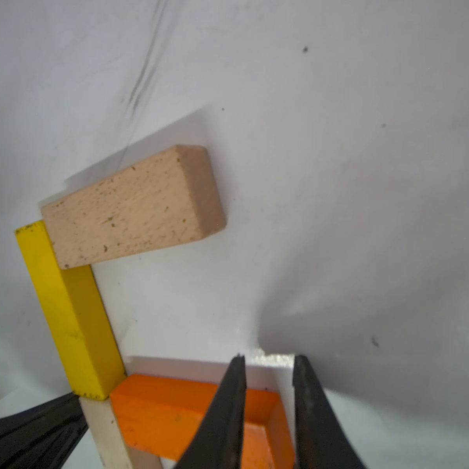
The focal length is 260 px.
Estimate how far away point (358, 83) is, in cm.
6.9
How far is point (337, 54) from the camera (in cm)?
7.0
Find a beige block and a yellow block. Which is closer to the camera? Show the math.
Beige block: at (154, 207), depth ≈ 8.9 cm
Yellow block: at (66, 289), depth ≈ 12.4 cm
Compare the depths: 8.9 < 12.4
Closer to the camera: beige block
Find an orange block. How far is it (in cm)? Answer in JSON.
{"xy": [160, 406], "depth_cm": 11.3}
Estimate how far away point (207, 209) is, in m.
0.087
